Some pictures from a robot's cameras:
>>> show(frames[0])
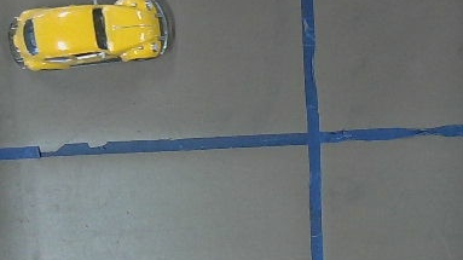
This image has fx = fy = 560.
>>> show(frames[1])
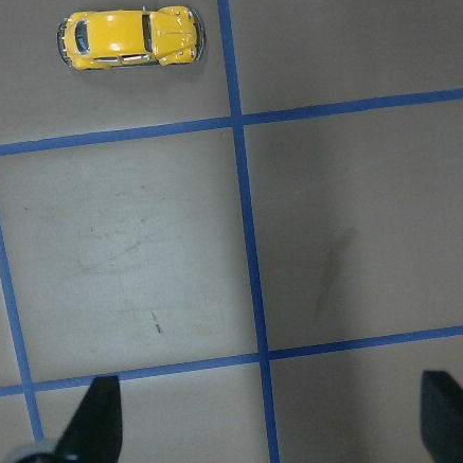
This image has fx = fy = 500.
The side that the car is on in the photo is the left.
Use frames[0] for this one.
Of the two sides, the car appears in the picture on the left.
